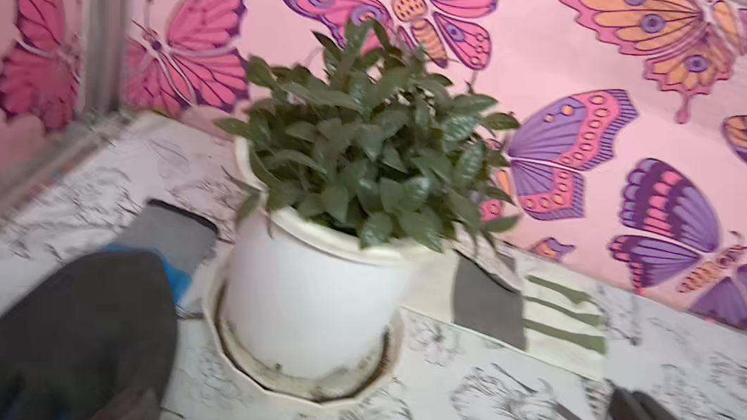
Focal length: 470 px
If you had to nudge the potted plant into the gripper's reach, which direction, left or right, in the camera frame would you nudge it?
right
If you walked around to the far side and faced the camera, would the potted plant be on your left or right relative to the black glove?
left
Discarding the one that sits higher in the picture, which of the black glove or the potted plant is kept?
the black glove
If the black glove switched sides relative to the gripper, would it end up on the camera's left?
no
